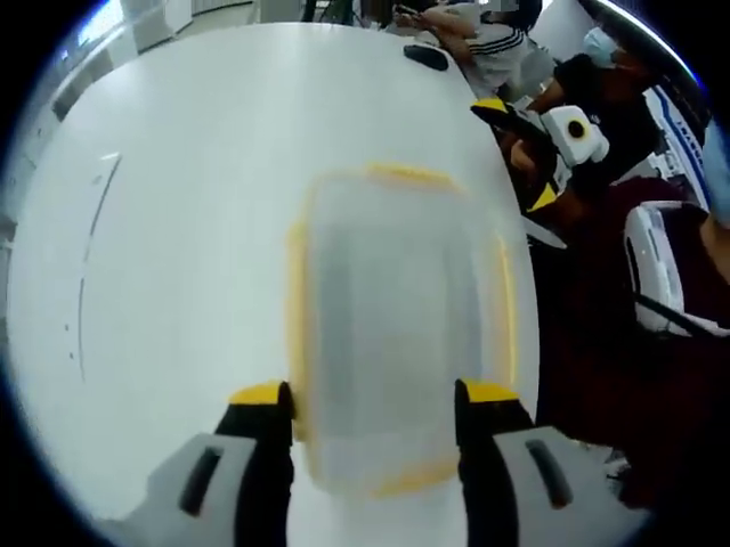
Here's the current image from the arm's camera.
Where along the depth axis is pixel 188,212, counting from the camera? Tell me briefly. Looking through the camera, pixel 188,212 is about 0.184 metres away.
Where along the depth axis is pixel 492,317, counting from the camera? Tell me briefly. Looking through the camera, pixel 492,317 is about 0.244 metres away.
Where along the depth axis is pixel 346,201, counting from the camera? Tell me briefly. Looking through the camera, pixel 346,201 is about 0.229 metres away.
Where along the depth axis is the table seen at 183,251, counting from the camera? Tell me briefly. Looking through the camera, the table seen at 183,251 is about 0.175 metres away.
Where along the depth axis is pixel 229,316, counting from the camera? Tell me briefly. Looking through the camera, pixel 229,316 is about 0.177 metres away.
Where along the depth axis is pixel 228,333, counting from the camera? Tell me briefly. Looking through the camera, pixel 228,333 is about 0.174 metres away.
